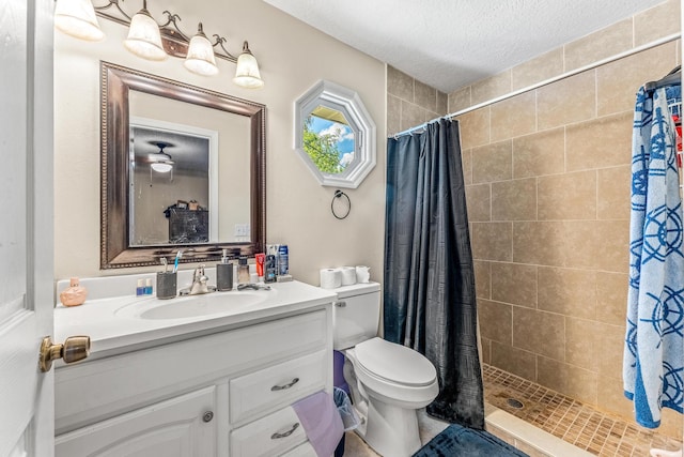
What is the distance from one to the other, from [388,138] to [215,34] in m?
1.25

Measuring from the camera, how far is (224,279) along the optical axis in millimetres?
1344

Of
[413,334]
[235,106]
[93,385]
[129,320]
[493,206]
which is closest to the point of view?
[93,385]

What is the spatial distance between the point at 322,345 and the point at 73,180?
118cm

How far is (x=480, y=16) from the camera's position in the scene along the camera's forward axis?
1.68 m

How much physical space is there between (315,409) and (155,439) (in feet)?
1.84

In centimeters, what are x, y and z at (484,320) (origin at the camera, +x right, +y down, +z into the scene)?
(117, 75, 237)

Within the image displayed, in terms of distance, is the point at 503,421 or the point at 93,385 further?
the point at 503,421

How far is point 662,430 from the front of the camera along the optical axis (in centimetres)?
157

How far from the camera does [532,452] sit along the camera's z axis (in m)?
1.49

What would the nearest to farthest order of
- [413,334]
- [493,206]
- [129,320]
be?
[129,320] → [413,334] → [493,206]

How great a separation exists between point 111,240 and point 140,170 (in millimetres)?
316

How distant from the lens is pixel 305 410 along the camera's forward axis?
1.14 metres

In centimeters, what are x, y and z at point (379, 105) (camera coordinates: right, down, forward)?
(28, -91, 213)

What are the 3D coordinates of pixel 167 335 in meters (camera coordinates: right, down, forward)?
(-0.51, 0.31, 0.85)

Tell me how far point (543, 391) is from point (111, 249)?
269 centimetres

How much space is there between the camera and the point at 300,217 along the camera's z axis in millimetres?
1733

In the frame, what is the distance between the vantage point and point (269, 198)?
1609 mm

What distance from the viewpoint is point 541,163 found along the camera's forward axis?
2059 millimetres

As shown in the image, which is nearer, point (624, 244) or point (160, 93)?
point (160, 93)

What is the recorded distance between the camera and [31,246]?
1.53 ft

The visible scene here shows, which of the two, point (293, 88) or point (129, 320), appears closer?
point (129, 320)

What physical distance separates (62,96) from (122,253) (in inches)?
24.8
